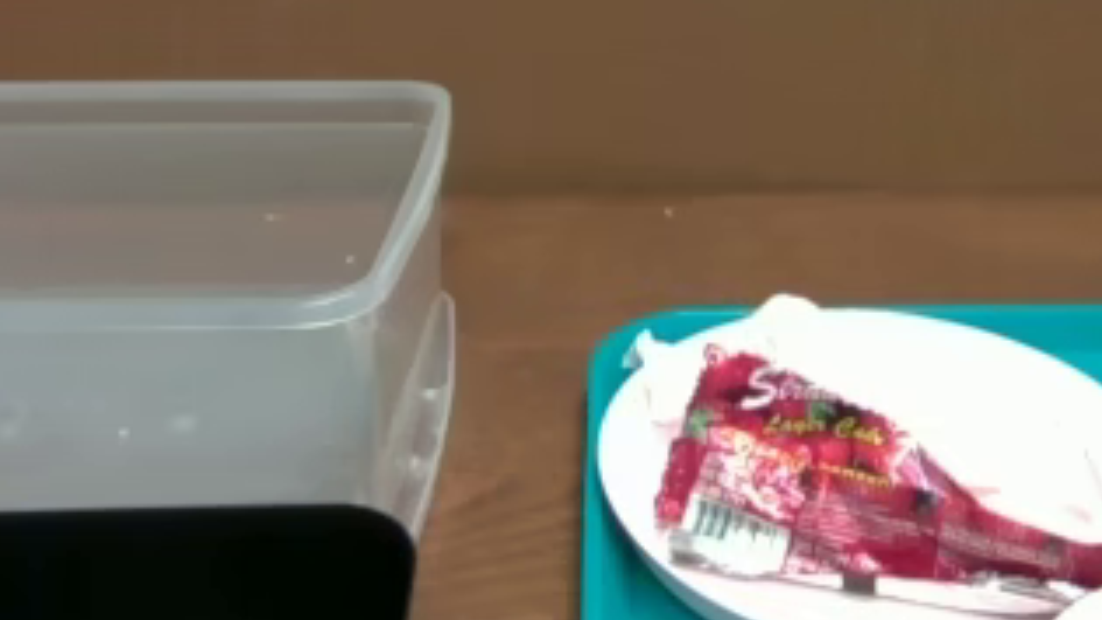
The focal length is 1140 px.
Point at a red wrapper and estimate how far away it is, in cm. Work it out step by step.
Pixel: (806, 499)
Endpoints: (678, 440), (1029, 580)
Apparent span = sqrt((1029 - 678)**2 + (580 - 440)**2) = 378 px
Physical span ~ 10.9 cm
Depth = focal length * physical span / apparent span = 1140 * 10.9 / 378 = 32.9 cm
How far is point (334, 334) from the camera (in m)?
0.288
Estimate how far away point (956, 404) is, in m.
0.415
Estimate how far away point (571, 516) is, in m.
0.383
